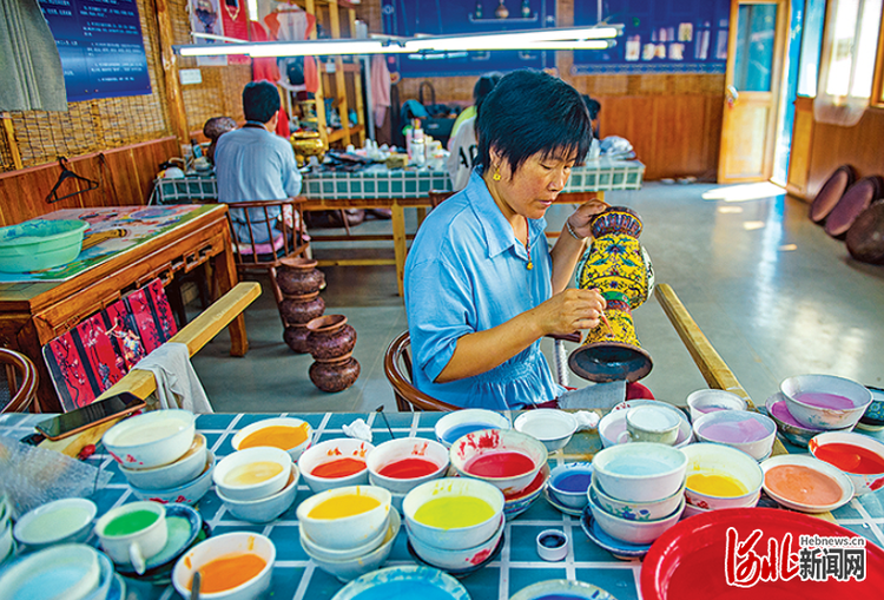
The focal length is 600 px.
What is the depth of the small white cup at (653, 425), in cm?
112.2
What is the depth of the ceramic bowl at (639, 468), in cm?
91.3
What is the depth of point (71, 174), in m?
3.28
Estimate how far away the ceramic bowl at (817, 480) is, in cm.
98.5
